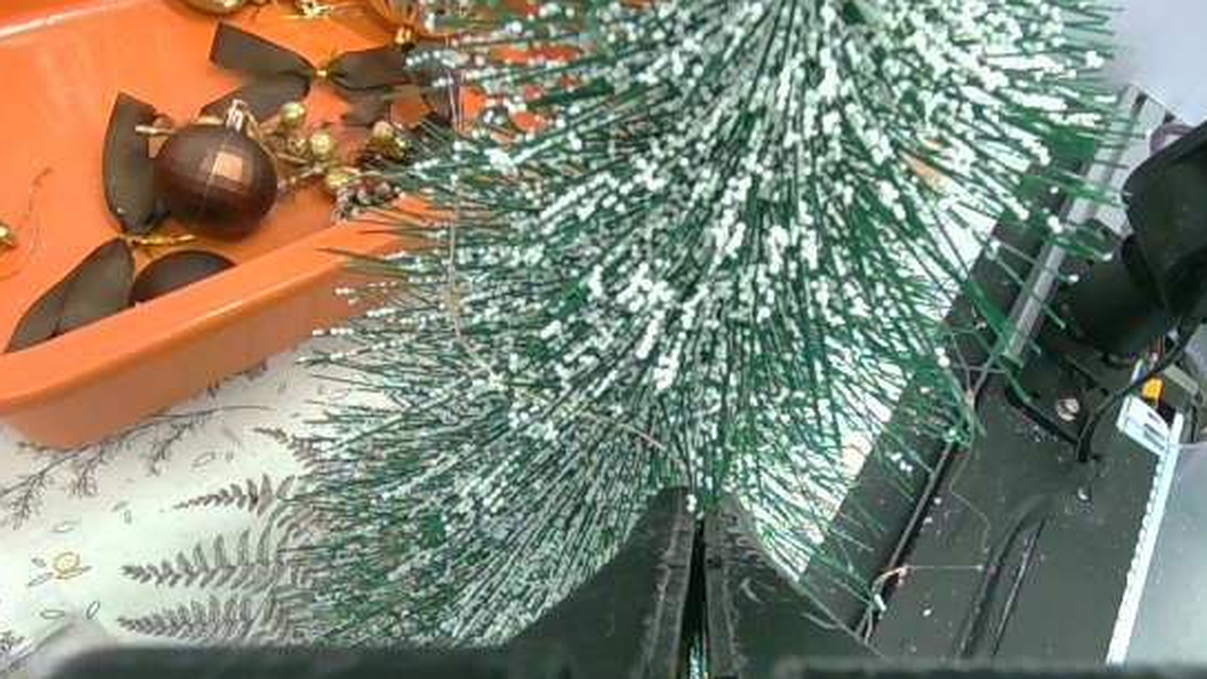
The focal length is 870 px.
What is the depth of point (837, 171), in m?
0.121
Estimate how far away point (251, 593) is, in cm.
33.3
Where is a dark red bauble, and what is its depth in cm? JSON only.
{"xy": [218, 183], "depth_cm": 36.7}
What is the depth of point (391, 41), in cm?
48.5
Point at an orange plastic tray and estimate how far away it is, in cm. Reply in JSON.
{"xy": [94, 27], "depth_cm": 42.6}
